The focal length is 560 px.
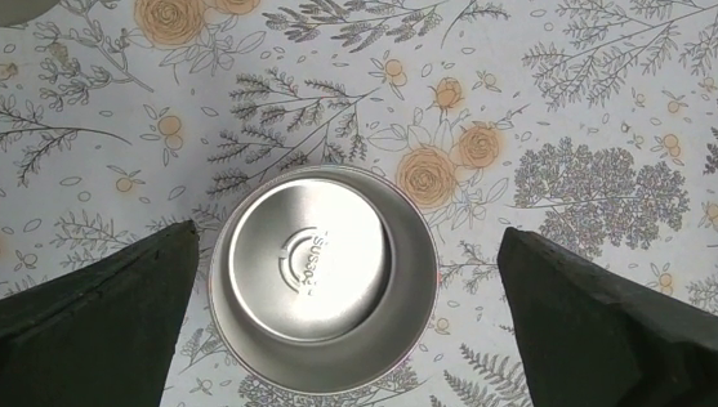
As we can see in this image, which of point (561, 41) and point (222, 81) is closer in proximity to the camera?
point (222, 81)

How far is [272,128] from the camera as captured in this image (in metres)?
0.329

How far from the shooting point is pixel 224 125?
1.063 feet

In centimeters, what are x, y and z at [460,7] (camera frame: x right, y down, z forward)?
(6.5, -12.5, 34.7)

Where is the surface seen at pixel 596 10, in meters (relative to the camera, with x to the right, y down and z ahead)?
(0.159, -0.130, 0.365)

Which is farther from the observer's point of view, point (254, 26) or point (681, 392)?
point (254, 26)

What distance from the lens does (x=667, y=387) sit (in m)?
0.073

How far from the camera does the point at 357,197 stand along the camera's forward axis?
336 mm

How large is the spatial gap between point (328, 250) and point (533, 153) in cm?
14.8

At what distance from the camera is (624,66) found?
0.372m

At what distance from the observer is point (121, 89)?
31.2 cm

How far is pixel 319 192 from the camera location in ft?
1.092

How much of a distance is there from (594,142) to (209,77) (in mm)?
253

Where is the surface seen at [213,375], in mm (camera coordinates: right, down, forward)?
(-86, 101, 331)

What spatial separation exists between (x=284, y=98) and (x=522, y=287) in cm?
22.8

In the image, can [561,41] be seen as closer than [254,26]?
No

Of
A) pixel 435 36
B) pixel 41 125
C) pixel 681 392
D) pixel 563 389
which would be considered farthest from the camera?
pixel 435 36

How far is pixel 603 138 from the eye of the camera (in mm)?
371

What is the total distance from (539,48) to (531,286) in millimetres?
273

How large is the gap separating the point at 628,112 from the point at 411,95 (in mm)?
153

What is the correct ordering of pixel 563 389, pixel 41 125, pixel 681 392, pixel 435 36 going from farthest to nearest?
pixel 435 36, pixel 41 125, pixel 563 389, pixel 681 392

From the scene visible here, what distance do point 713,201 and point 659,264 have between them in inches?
2.42

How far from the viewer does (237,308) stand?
0.317 m
